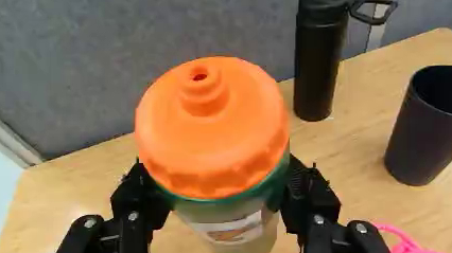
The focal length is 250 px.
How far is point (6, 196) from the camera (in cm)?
133.2
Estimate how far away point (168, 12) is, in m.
0.44
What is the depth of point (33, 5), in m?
0.38
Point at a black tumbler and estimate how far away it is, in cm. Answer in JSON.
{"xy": [450, 104], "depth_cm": 32.9}
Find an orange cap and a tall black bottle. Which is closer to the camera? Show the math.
Orange cap: at (211, 121), depth ≈ 9.6 cm
Tall black bottle: at (327, 6), depth ≈ 33.7 cm
Comparison: 9.6 < 33.7
Answer: orange cap
